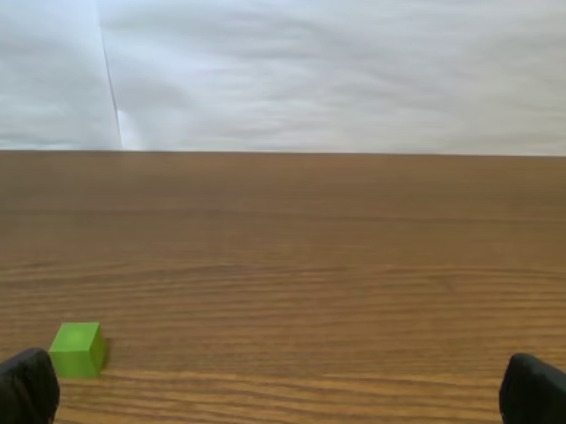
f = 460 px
To be in line with the green cube, the fingertips should slide 140 mm to the left.
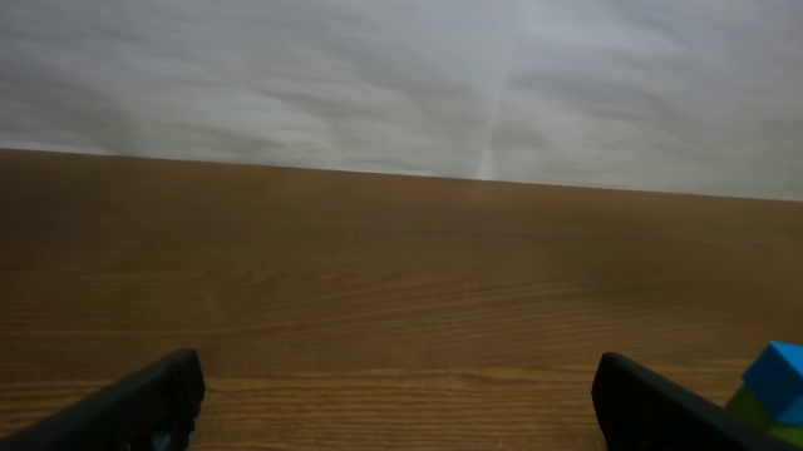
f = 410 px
To be in line with the blue cube, the fingertips should slide 191 mm to the right.
